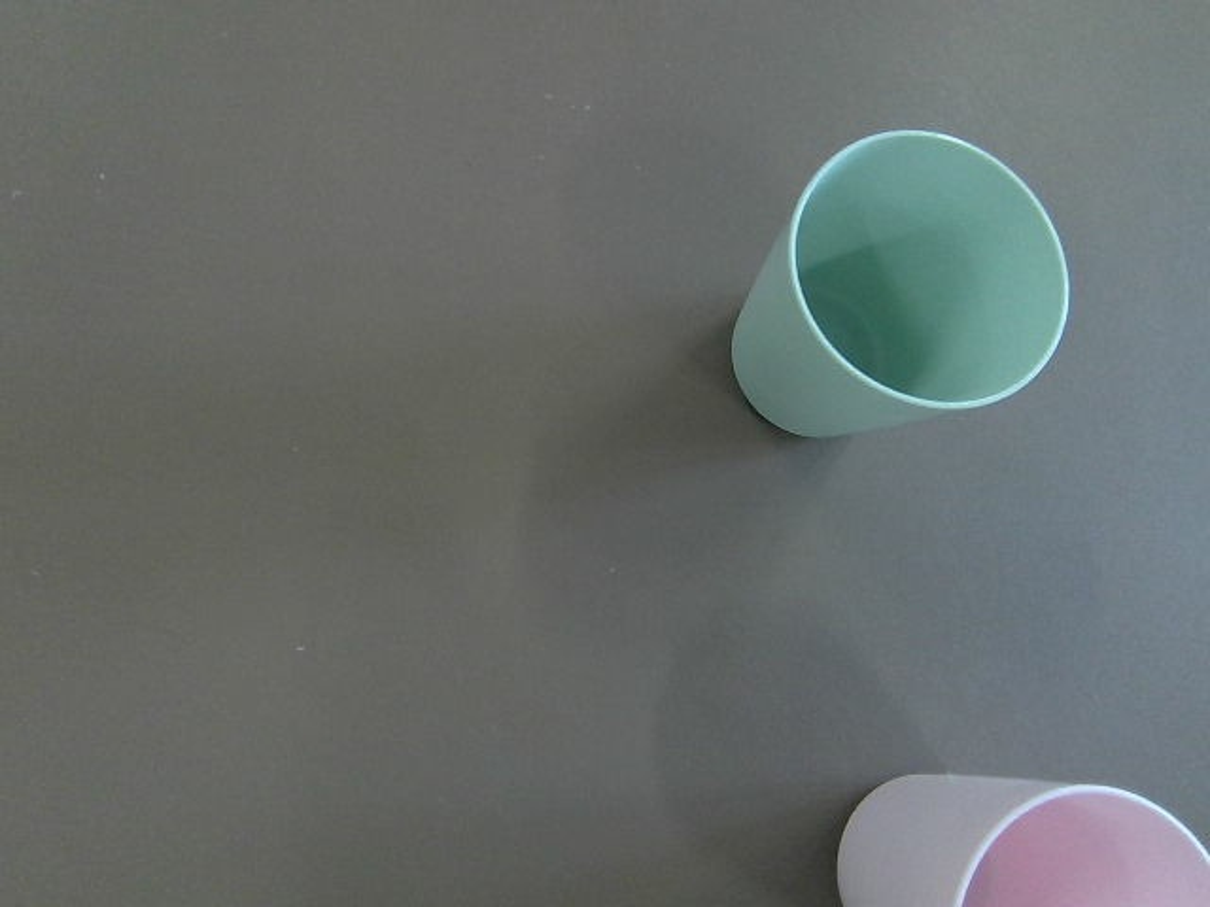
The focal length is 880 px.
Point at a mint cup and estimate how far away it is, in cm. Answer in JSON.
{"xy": [908, 286], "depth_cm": 28.2}
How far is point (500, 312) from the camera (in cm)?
28.8
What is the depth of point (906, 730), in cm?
28.5
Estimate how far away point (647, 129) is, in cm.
31.0
